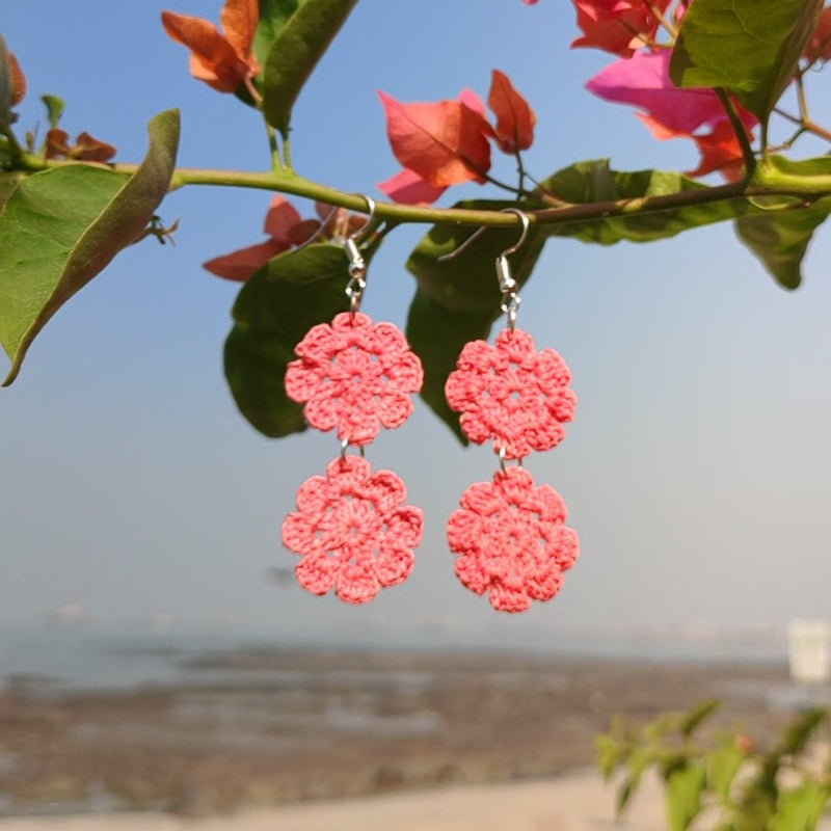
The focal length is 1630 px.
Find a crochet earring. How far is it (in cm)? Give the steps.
Location: (516, 424)
Edges: (507, 209), (513, 611)
Size in the image = √((513 - 507)² + (611 - 209)²) = 402 px
Actual size ≈ 8.2 cm
Distance from the camera = focal length · actual size / size in the image = 1630 · 8.2 / 402 = 33.2 cm
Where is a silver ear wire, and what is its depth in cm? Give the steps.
Location: (501, 266)
Edges: (502, 209), (511, 330)
Size in the image = √((511 - 502)² + (330 - 209)²) = 121 px
Actual size ≈ 2.5 cm
Distance from the camera = focal length · actual size / size in the image = 1630 · 2.5 / 121 = 33.7 cm
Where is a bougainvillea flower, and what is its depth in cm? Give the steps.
Location: (657, 91)
Edges: (600, 70), (723, 117)
Size in the image = √((723 - 600)² + (117 - 70)²) = 132 px
Actual size ≈ 2.9 cm
Distance from the camera = focal length · actual size / size in the image = 1630 · 2.9 / 132 = 35.8 cm
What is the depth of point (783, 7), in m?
0.29
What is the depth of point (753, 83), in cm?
30.9
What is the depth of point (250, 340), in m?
0.37
